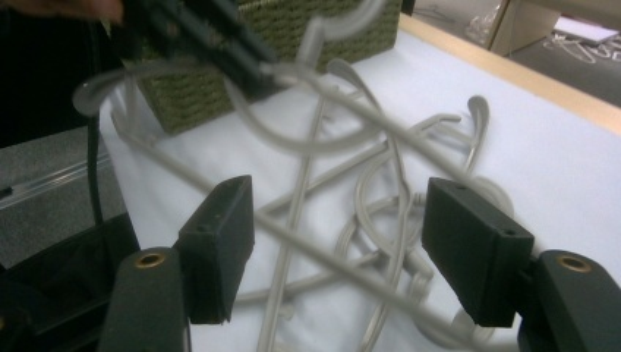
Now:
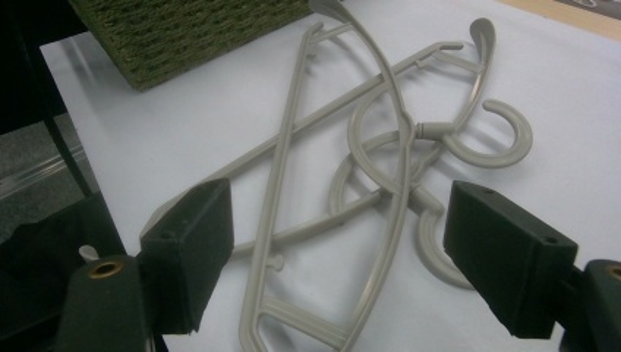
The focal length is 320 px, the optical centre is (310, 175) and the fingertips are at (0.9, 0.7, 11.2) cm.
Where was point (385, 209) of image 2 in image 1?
[383, 268]
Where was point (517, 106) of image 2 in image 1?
[505, 180]
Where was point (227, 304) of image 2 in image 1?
[242, 343]
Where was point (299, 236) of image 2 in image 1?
[308, 287]
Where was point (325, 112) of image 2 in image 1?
[336, 172]
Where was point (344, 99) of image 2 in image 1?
[354, 161]
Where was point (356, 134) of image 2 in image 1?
[362, 195]
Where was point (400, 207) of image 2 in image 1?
[396, 266]
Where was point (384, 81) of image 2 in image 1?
[389, 147]
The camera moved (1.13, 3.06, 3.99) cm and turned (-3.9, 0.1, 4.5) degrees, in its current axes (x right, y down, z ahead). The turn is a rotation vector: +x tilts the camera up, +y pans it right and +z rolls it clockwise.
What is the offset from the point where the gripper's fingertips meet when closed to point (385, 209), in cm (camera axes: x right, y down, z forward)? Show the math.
In image 1: (383, 268)
Lens distortion: small
Without the rotation = (383, 268) rotated by (3.9, -0.1, -4.5) degrees = (387, 239)
Parallax in y = 239 - 209 = 30 px
Pixels from centre = 239 - 175 = 64 px
Depth = (focal length * move down - pixels from centre * move ahead) / parallax = (320 * 3.06 - 64 * 3.99) / 30 = (979.2 - 255.36) / 30 = 723.84 / 30 = 24.1 cm
Right of the camera = (x - centre x) * depth / focal length = (385 - 310) * 24.1 / 320 = 5.6 cm
Down from the camera = (y - centre y) * depth / focal length = (209 - 175) * 24.1 / 320 = 2.6 cm
From the fingertips = (right, down, depth) - fingertips = (5.6, 2.6, 24.1) - (0.9, 0.7, 11.2) = (4.7, 1.9, 12.9) cm
Between the fingers? no
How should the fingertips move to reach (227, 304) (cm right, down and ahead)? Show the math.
In image 1: (242, 343)
Lens distortion: small
Without the rotation = (242, 343) rotated by (3.9, -0.1, -4.5) degrees = (256, 321)
Parallax in x = 256 - 227 = 29 px
Pixels from centre = 256 - 310 = -54 px
Depth = (focal length * move right - pixels from centre * move ahead) / parallax = (320 * 1.13 - (-54) * 3.99) / 29 = (361.6 - (-215.46)) / 29 = 577.06 / 29 = 19.9 cm
Right of the camera = (x - centre x) * depth / focal length = (227 - 310) * 19.9 / 320 = -5.2 cm
Down from the camera = (y - centre y) * depth / focal length = (304 - 175) * 19.9 / 320 = 8.0 cm
From the fingertips = (right, down, depth) - fingertips = (-5.2, 8.0, 19.9) - (0.9, 0.7, 11.2) = (-6.1, 7.3, 8.7) cm
Between the fingers? no
